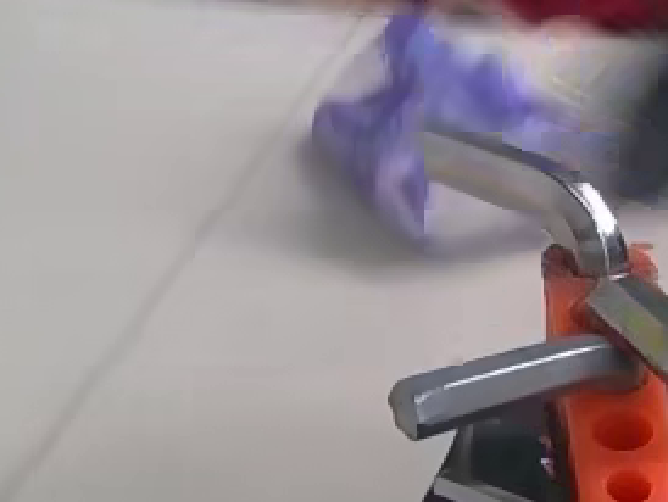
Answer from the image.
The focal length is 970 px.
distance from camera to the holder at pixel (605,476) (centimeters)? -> The camera is 6.9 centimeters from the holder at pixel (605,476).
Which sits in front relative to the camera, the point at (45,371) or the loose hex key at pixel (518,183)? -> The loose hex key at pixel (518,183), it seems.
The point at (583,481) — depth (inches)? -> Somewhere near 2.7 inches.
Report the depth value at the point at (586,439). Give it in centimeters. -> Around 7.2 centimeters.
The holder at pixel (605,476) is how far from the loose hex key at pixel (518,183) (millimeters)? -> I get 31 millimeters.
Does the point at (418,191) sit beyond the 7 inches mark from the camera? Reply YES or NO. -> YES
